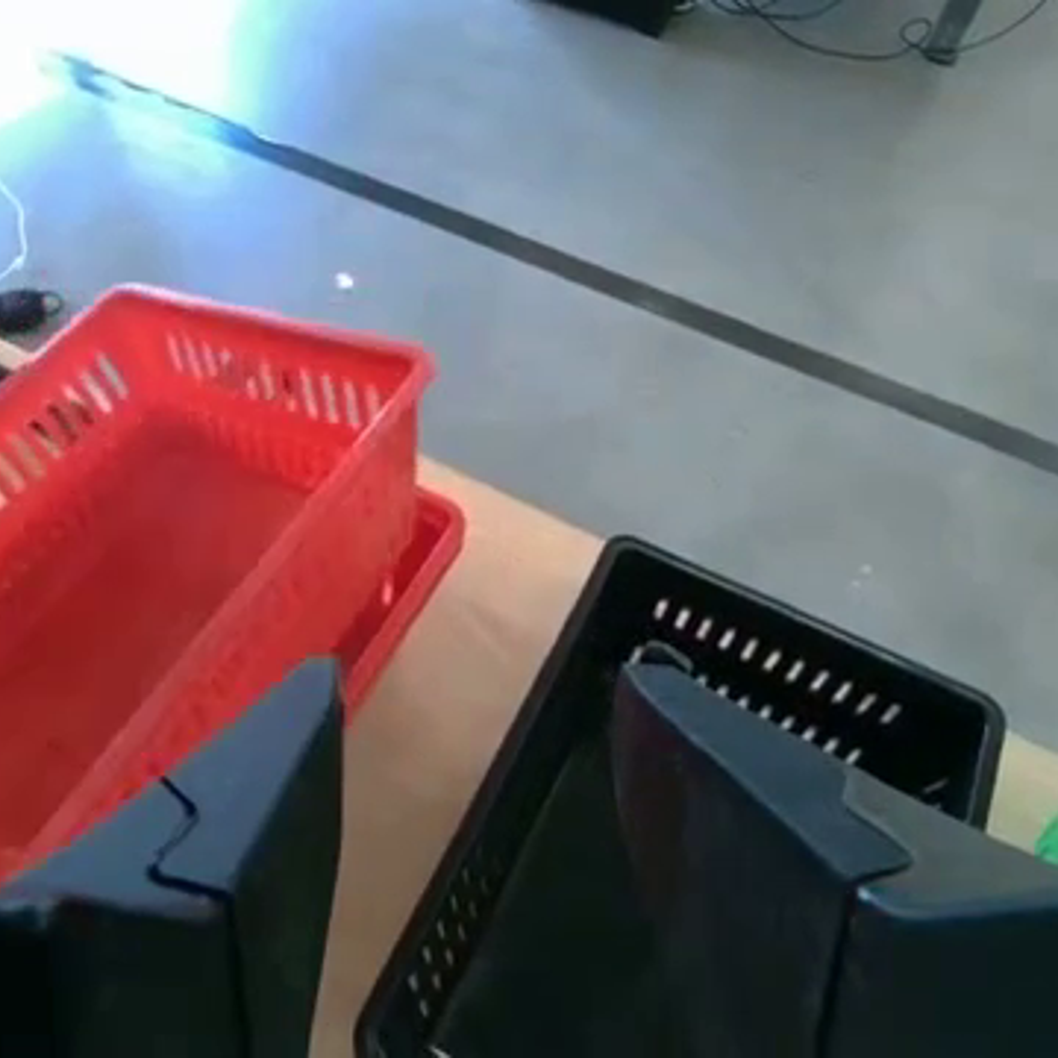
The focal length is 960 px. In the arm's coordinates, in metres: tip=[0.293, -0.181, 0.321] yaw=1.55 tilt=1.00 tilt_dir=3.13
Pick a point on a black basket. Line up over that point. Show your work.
Black basket: pixel (568, 853)
Going straight down, the gripper lands at: (435, 981)
Offset right in the image ≈ 0.042 m
Offset up in the image ≈ 0.043 m
Image right, in the arm's axes = (cos(yaw), sin(yaw)) = (cos(1.55), sin(1.55)) = (0.021, 1.000)
Image up, in the arm's axes = (-sin(yaw), cos(yaw)) = (-1.000, 0.021)
Move = offset right × image right + offset up × image up = 0.042 × (0.021, 1.000) + 0.043 × (-1.000, 0.021) = (-0.042, 0.043) m
New position = tip + move = (0.293, -0.181) + (-0.042, 0.043) = (0.251, -0.138) m
Length of the move = √((-0.042)² + 0.043²) = 0.060 m
Lined up before moving (within 0.02 m)? 0.060 ≥ 0.02, so no
